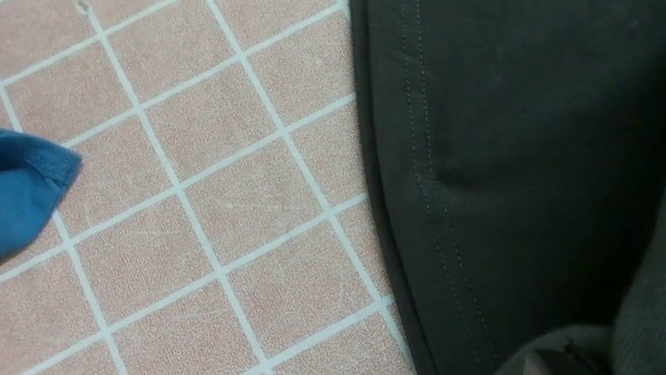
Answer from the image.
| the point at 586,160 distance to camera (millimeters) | 283 |
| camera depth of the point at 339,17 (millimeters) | 318 |
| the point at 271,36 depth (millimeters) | 318 |
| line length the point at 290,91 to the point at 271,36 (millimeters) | 28 |
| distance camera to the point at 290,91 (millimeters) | 308 |
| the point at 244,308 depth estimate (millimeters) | 277 |
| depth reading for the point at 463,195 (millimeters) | 283 |
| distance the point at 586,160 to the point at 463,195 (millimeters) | 48 |
